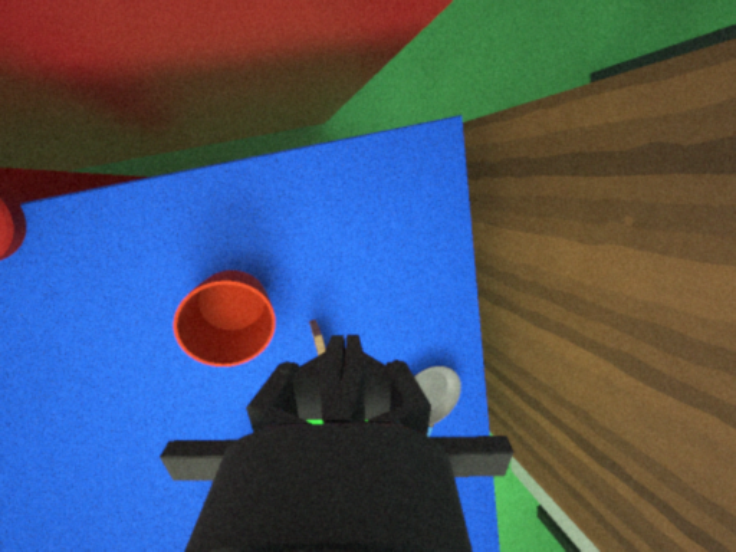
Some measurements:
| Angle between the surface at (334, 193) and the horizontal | 0° |
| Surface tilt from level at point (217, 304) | 0° |
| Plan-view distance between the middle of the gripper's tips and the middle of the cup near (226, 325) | 9.7 cm |
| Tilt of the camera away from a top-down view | 25° |
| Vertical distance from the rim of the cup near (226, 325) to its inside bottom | 6.6 cm |
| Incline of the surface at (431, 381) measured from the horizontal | 0° |
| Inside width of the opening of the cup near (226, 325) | 8.7 cm |
